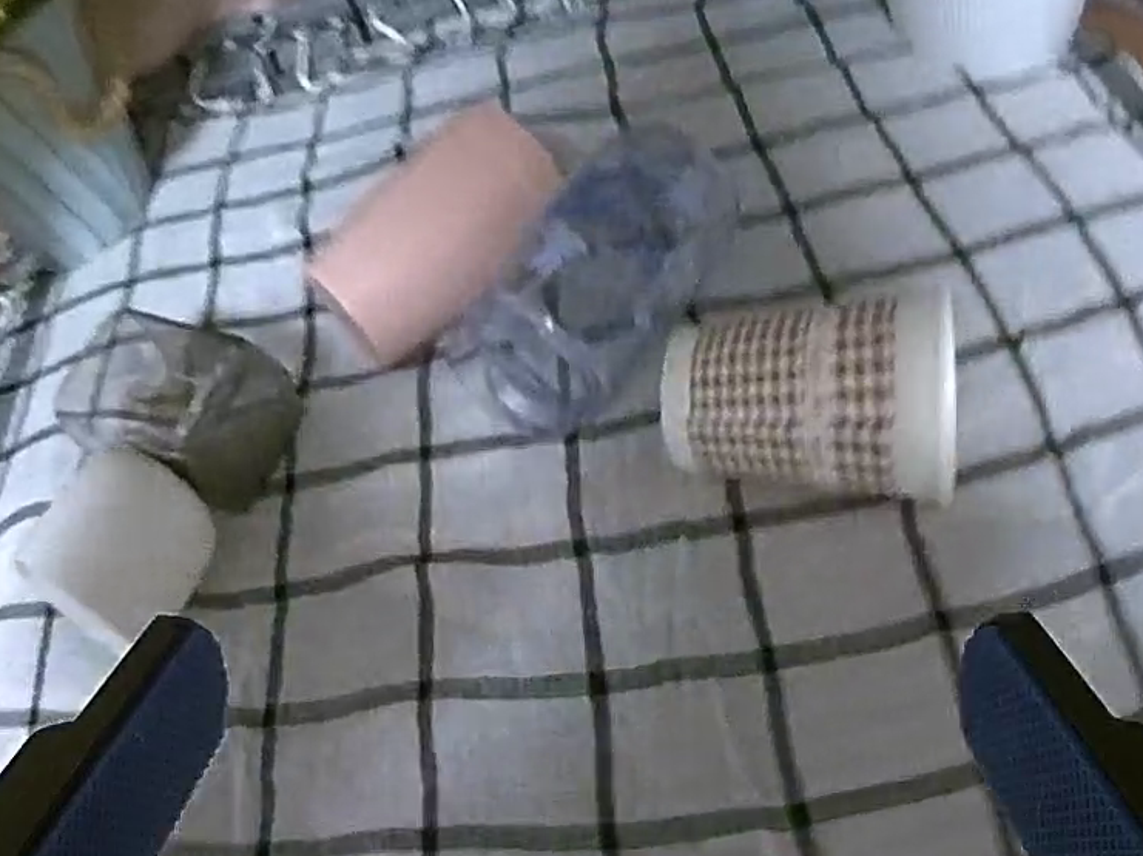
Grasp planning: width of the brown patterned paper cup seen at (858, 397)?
I'd put it at 5.6 cm.
